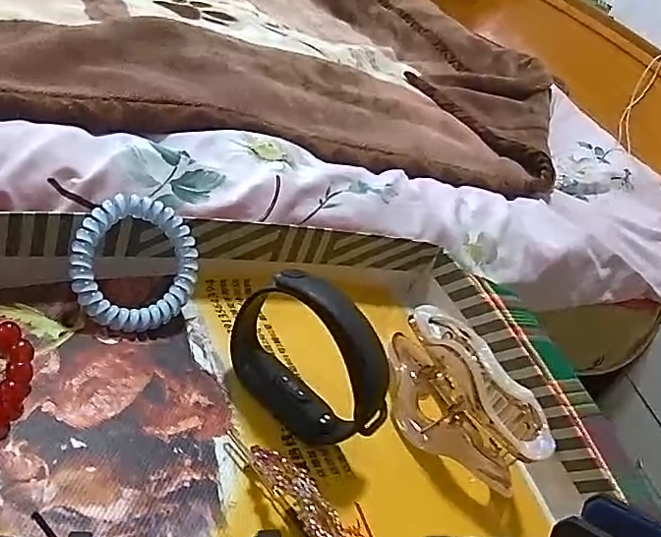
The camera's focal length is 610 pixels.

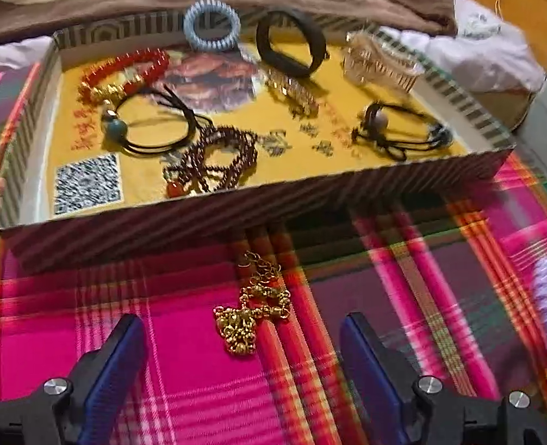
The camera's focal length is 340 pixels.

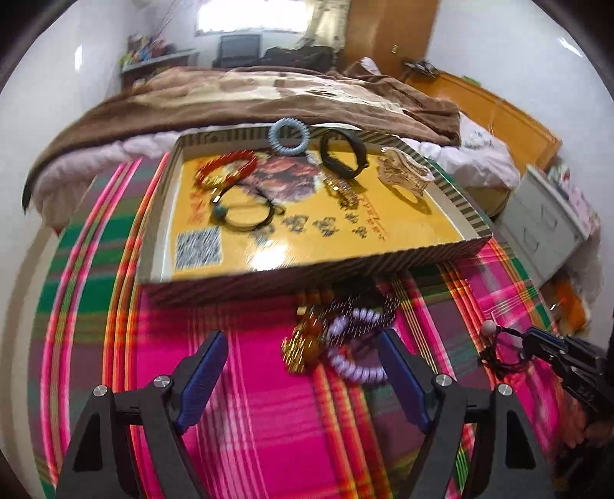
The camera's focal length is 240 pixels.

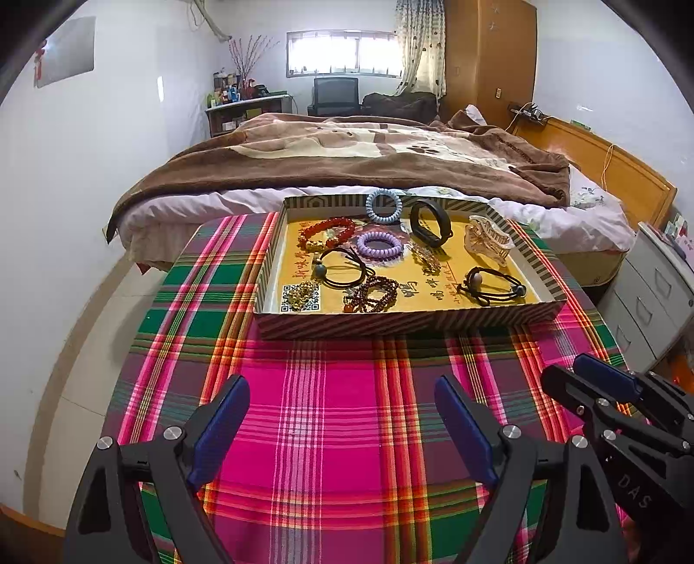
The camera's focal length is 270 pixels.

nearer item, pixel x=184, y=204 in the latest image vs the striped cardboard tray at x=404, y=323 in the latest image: the striped cardboard tray at x=404, y=323 in the latest image
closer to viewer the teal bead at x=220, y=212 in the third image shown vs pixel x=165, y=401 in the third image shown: pixel x=165, y=401 in the third image shown
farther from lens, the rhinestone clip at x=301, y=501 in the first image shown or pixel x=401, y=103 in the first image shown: pixel x=401, y=103 in the first image shown
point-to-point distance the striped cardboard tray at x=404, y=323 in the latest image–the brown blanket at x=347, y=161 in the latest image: 684 millimetres
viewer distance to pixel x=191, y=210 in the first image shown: 451 millimetres
